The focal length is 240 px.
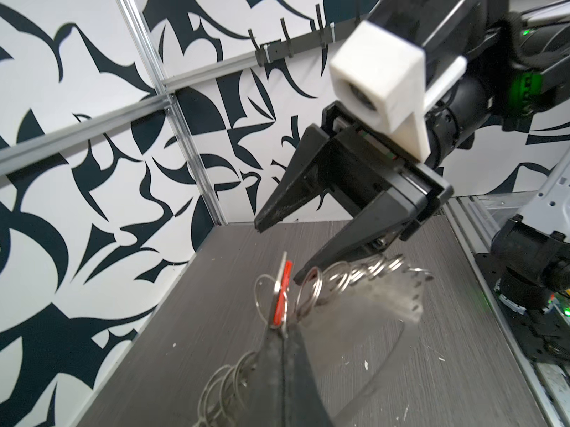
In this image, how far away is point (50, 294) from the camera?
1.432ft

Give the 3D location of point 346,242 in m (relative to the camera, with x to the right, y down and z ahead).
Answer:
(0.037, 0.016, 0.147)

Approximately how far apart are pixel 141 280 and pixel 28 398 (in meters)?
0.252

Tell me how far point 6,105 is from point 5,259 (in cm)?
23.7

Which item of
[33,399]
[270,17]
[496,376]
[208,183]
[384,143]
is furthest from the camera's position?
[208,183]

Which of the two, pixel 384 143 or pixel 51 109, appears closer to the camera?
pixel 384 143

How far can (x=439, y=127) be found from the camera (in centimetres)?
17.5

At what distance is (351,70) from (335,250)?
0.092m

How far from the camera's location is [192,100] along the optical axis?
0.695 meters

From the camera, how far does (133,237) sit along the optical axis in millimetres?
596

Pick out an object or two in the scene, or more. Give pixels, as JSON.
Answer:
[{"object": "thin silvery metal keys", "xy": [408, 292]}]

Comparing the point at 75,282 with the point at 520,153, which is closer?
the point at 75,282

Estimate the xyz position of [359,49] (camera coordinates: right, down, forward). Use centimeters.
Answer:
(2.9, -5.9, 9.0)

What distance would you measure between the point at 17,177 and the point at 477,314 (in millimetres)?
818

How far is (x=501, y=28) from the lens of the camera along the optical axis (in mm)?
172

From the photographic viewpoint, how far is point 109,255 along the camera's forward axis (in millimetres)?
539

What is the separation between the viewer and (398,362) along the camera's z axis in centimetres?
39.3

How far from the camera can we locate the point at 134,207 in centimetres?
60.2
